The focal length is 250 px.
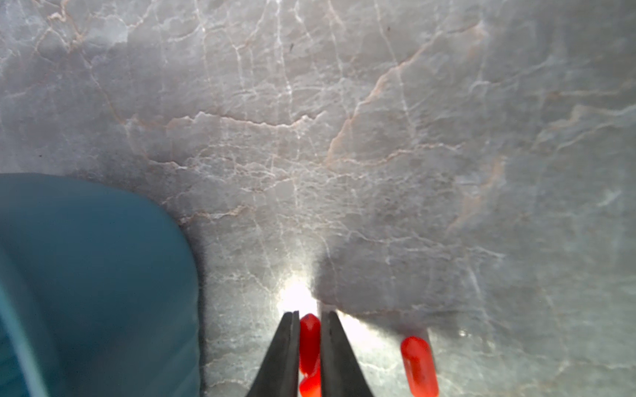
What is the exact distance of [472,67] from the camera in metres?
0.08

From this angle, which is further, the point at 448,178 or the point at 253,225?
the point at 253,225

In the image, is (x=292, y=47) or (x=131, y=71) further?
(x=131, y=71)

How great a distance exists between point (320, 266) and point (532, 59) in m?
0.09

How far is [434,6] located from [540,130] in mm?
47

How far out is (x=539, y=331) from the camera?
0.285 feet

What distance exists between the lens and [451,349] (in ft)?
0.32

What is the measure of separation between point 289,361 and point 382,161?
67mm

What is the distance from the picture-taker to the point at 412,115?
0.279 ft

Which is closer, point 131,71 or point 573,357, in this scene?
point 573,357

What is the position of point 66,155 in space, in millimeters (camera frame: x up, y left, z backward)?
(23, 146, -136)

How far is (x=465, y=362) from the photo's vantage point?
0.10 meters

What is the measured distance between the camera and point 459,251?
8.9 cm

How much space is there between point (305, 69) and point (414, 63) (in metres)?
0.04

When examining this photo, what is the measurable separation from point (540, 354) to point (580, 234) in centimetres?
3.9

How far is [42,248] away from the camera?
0.07 metres

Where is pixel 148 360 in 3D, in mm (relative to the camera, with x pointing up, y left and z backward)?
(-51, 58, -84)

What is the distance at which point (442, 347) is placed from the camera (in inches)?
3.81

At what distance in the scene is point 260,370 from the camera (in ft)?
0.23

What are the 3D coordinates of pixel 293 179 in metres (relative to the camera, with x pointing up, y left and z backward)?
(0.008, 0.010, -0.100)

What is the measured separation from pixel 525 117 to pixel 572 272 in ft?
0.15
